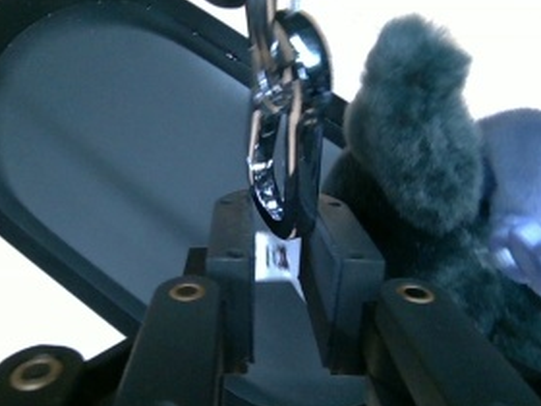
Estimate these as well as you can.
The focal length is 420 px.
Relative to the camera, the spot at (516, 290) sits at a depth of 7.9 cm.
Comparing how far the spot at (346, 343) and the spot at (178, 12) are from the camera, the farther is the spot at (178, 12).
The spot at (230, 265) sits 7.8 cm from the camera.
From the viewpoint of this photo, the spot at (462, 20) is 25.1 cm away.
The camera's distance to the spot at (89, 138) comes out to 23.5 cm.
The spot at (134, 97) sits 23.9 cm from the camera.
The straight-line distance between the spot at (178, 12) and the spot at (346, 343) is 22.1 cm.
